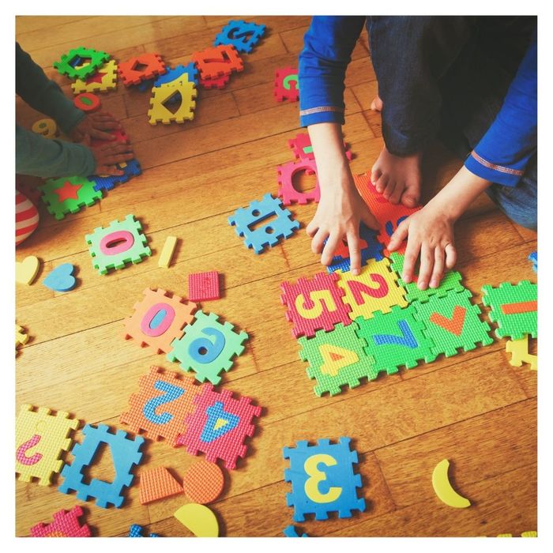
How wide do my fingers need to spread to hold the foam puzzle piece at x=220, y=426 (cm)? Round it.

around 9 centimetres

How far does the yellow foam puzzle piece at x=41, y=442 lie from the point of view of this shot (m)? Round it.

around 0.98 metres

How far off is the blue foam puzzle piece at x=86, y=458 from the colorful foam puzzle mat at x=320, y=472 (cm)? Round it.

around 29 centimetres

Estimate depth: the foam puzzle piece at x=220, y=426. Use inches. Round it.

around 38 inches

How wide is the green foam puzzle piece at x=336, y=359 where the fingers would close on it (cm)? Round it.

around 10 centimetres

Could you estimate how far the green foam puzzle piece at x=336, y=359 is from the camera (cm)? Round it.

around 99 centimetres

